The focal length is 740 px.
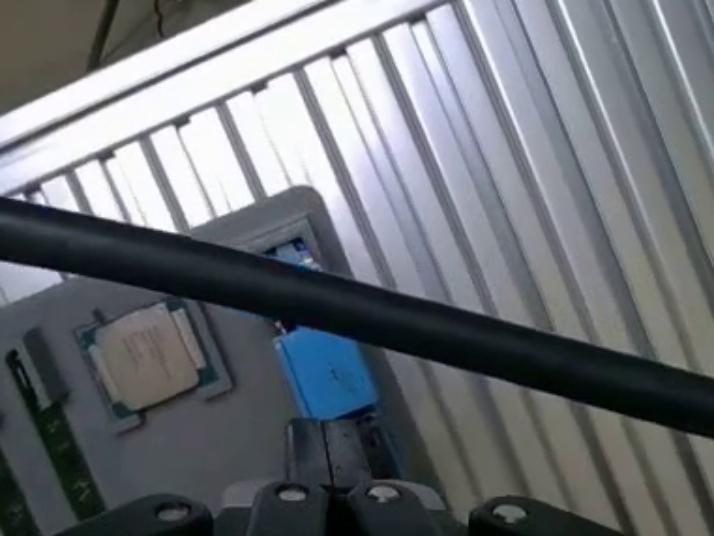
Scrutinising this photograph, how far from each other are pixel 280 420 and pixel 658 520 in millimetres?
193

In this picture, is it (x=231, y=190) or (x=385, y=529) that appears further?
(x=231, y=190)

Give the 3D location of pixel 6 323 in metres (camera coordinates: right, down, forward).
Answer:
(-0.166, 0.027, 0.334)

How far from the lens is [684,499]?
1.257ft

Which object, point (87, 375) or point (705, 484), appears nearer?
point (87, 375)

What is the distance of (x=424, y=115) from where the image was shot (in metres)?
0.352

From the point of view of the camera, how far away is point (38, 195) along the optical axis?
34.3cm

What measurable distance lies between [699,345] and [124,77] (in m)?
0.303

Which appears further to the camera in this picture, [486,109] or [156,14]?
[156,14]

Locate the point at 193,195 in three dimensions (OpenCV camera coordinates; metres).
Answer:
(-0.078, -0.034, 0.345)

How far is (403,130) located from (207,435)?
0.173 metres

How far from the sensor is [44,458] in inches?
13.46

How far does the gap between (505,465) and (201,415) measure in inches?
5.91

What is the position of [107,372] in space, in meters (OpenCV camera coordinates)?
(-0.114, 0.048, 0.328)

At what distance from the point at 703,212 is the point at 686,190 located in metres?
0.013

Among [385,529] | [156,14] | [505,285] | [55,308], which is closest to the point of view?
[385,529]

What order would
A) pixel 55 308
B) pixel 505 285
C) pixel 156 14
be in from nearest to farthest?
1. pixel 55 308
2. pixel 505 285
3. pixel 156 14

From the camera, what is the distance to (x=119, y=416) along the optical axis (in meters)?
0.335

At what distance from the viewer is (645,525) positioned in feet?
1.256

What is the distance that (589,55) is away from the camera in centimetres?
35.6

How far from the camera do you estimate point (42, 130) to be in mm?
336

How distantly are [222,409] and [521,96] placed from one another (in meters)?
0.204

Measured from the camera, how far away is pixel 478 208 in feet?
1.174
